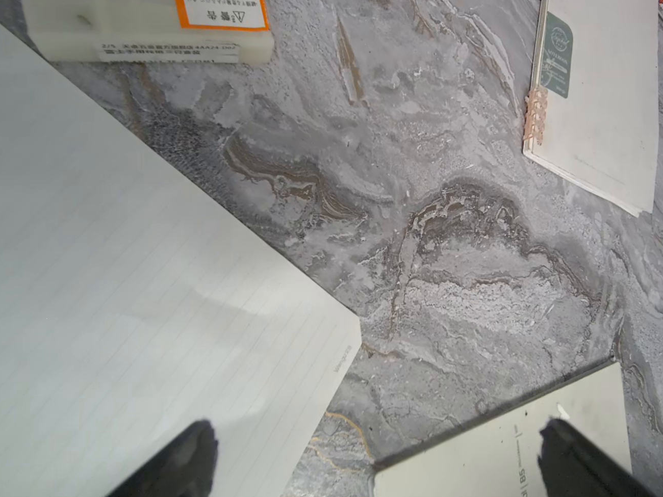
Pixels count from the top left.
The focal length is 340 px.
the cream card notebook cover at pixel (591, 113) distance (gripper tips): 347 millimeters.
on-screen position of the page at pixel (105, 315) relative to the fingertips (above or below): Above.
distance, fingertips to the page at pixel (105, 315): 141 millimeters.
